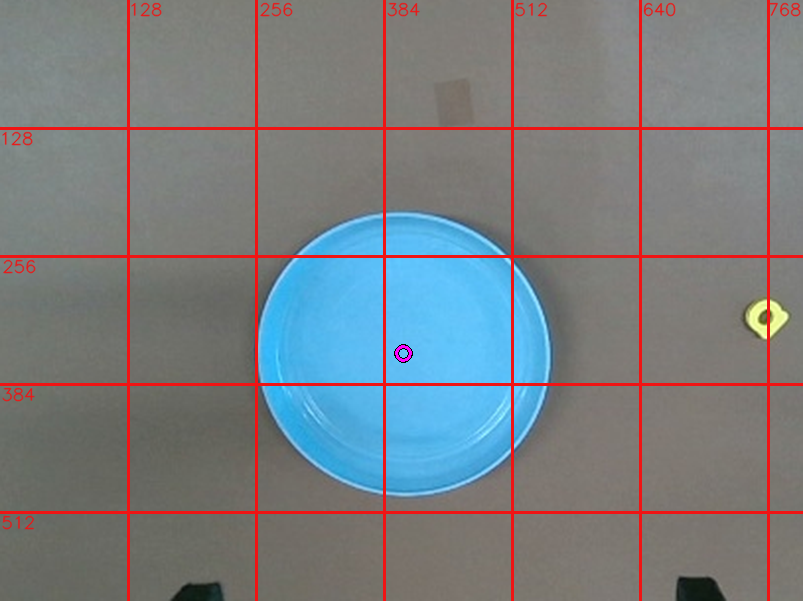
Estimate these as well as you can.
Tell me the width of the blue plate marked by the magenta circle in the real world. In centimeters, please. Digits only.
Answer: 19.9
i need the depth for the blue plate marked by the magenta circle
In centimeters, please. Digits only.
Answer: 53.5
